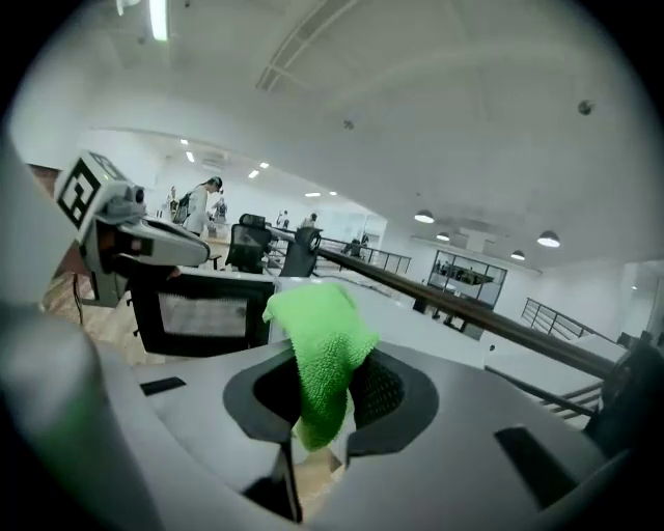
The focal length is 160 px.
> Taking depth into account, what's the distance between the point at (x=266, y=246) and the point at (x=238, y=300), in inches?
approximately 62.4 in
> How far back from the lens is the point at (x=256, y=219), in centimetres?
approximately 177.9 cm
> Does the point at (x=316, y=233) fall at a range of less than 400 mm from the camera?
no
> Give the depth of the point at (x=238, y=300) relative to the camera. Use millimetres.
approximately 349 mm
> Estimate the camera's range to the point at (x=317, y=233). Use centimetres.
approximately 98.1 cm
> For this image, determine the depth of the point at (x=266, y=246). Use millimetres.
approximately 1797 mm
